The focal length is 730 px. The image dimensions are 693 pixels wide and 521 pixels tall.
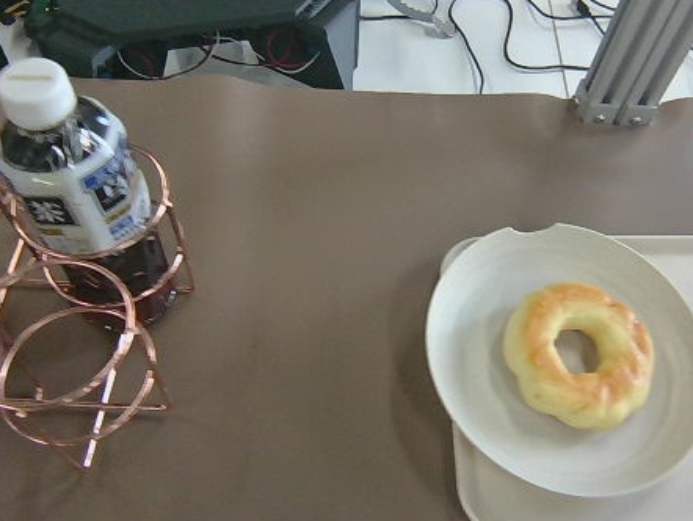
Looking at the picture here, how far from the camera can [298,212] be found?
56.1cm

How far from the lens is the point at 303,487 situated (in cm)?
45.3

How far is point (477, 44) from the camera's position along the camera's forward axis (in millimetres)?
824

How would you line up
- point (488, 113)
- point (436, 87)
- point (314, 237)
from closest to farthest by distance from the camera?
point (314, 237), point (488, 113), point (436, 87)

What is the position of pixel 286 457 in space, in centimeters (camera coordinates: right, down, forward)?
(-3.8, 12.4, 46.3)

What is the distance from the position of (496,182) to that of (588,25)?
0.38 m

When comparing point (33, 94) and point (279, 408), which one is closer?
point (33, 94)

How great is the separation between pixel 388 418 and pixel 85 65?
15.26 inches

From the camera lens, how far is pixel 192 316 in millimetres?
511

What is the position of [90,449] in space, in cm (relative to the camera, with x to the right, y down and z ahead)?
(-15.7, 11.6, 46.1)

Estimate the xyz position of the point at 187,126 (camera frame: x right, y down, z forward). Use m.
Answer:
(-0.128, -0.108, 0.598)

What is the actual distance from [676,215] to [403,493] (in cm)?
31.8

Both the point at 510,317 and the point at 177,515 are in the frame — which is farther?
the point at 510,317

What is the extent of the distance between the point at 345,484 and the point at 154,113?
33.6cm

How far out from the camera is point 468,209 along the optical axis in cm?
56.9

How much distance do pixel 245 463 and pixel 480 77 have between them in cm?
51.5

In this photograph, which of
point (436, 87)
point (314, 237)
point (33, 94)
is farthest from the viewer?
point (436, 87)

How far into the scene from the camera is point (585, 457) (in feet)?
1.51

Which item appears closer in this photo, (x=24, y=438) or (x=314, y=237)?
(x=24, y=438)

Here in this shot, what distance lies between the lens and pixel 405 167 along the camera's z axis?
0.59 meters

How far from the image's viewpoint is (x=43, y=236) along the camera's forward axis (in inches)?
15.66

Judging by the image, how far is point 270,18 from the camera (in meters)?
0.64

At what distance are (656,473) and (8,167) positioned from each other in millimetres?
405
